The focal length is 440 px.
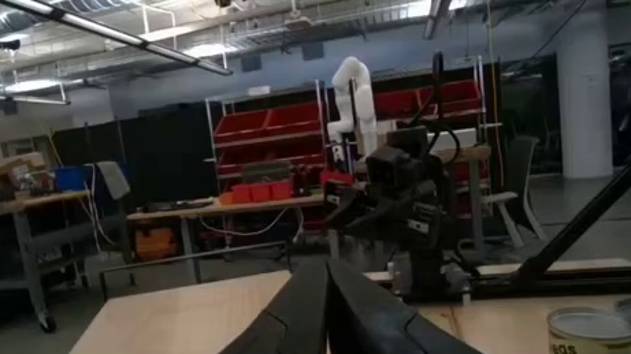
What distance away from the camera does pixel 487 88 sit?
4.745 metres

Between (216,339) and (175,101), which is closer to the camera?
(216,339)

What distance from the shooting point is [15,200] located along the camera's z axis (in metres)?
3.787

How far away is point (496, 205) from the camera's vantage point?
3.123 metres

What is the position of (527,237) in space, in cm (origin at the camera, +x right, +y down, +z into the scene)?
(152.3, 43.7, 323.4)

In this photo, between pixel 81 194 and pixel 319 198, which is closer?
pixel 319 198

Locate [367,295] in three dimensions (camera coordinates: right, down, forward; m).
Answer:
(0.010, 0.022, 0.082)

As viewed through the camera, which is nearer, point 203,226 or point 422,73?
point 203,226

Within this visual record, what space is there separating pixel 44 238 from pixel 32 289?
47.2 centimetres

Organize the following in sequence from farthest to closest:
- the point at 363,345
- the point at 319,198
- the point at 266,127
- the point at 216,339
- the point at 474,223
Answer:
the point at 266,127, the point at 319,198, the point at 474,223, the point at 216,339, the point at 363,345

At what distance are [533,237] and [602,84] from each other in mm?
2664

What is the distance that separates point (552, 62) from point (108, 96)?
16.316ft

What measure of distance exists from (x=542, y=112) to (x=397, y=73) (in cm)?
162.4

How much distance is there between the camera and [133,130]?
4510 mm

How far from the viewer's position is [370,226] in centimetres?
59.3

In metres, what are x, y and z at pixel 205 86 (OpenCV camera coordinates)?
(-1.280, -1.046, 5.174)

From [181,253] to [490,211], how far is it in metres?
2.662

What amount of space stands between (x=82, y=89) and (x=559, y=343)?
566.9cm

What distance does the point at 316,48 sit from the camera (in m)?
5.142

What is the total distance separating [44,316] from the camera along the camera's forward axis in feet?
11.388

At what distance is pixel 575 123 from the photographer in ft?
16.159

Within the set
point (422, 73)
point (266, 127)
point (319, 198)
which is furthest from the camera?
point (422, 73)

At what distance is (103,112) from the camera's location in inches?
200.40
